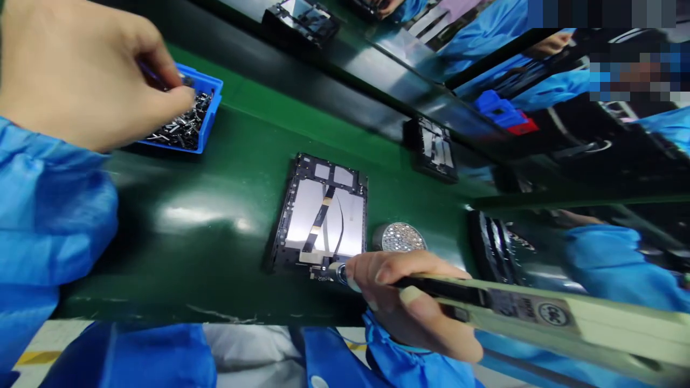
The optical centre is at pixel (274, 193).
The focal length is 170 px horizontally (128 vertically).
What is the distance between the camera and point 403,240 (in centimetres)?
32.3

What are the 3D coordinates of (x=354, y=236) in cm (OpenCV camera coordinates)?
(12.8, 9.0, 27.1)

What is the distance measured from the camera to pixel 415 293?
3.76 inches

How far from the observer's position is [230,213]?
240 mm

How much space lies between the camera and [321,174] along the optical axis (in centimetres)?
28.5

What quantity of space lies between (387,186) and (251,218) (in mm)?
320

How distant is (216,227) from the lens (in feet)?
0.75

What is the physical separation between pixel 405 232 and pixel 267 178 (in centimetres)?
30.1

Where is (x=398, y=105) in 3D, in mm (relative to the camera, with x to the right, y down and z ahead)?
(377, -359, 516)

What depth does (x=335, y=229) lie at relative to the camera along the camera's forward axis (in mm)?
272

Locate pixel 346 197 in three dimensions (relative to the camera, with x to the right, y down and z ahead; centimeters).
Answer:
(12.3, 0.8, 28.9)

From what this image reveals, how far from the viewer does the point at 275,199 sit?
0.26 meters

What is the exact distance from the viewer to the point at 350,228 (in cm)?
27.3

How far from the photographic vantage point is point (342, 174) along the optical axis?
302 mm
